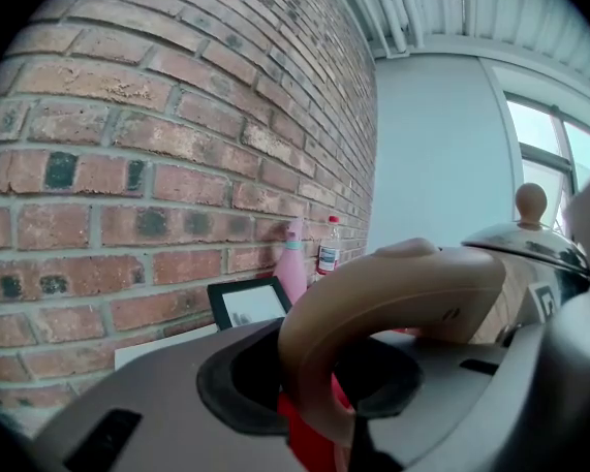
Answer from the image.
**Question:** What is the Euclidean distance between point (212, 187) and the handle near (385, 292)? Give it in millimetres. Leave out the unit.
**Answer:** 255

**Question:** Along the viewing direction, how far away is the handle near (385, 292)? Give it in millimetres. Leave out the unit.
**Answer:** 51

**Question:** is point (266, 146) further away than 600 millimetres from cam
**Answer:** Nope.

**Question:** Of point (414, 208) and point (212, 187), which has the smaller depth?
**Answer:** point (212, 187)

